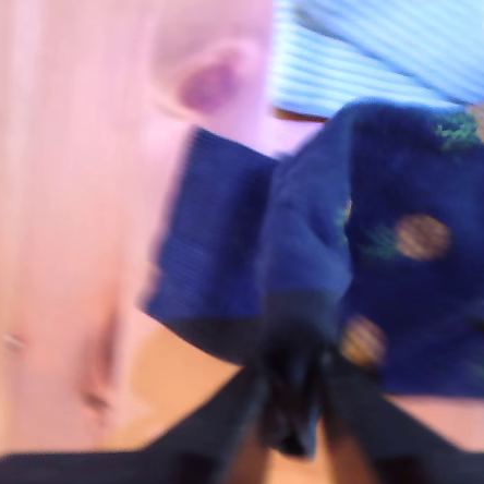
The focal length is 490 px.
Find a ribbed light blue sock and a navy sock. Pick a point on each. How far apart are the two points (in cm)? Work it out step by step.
Ribbed light blue sock: pixel (448, 37), depth ≈ 18.1 cm
Navy sock: pixel (425, 245), depth ≈ 16.7 cm
Difference across the image ≈ 7.7 cm
Depth difference = 18.1 − 16.7 = 1.4 cm
Distance = √(difference across the image² + depth difference²) = √(7.7² + 1.4²) = 7.8 cm
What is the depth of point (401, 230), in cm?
16.9
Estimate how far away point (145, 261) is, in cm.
23.0
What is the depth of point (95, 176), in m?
0.237
